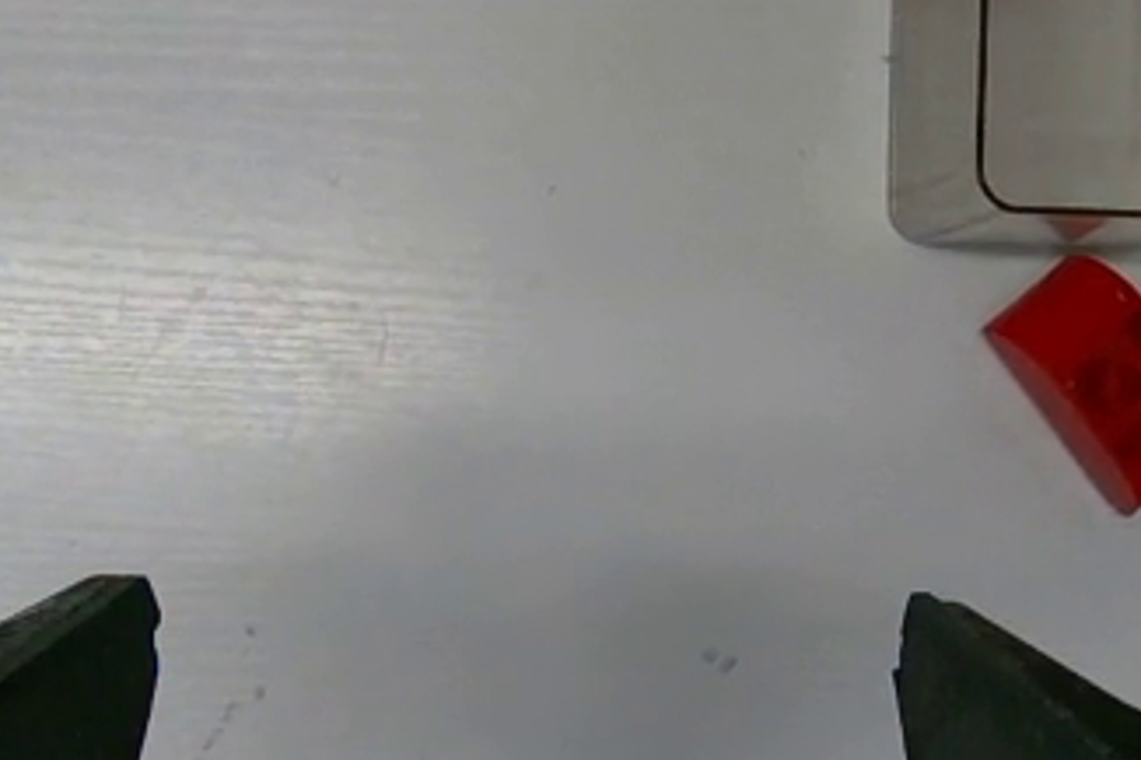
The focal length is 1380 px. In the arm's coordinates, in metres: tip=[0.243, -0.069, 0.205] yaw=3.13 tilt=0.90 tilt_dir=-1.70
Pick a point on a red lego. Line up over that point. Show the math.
Red lego: pixel (1100, 362)
Going straight down, the gripper lands at: (440, 539)
Error right in the picture ~ 0.161 m
Error up in the picture ~ 0.046 m
Picture right, in the arm's axes = (cos(yaw), sin(yaw)) = (cos(3.13), sin(3.13)) = (-1.000, 0.012)
Picture up, in the arm's axes = (-sin(yaw), cos(yaw)) = (-0.012, -1.000)
Move = error right * picture right + error up * picture up = 0.161 * (-1.000, 0.012) + 0.046 * (-0.012, -1.000) = (-0.162, -0.044) m
New position = tip + move = (0.243, -0.069) + (-0.162, -0.044) = (0.081, -0.113) m
Distance to move = sqrt((-0.162)**2 + (-0.044)**2) = 0.168 m
Lined up before moving (within 0.02 m)? 0.168 >= 0.02, so no
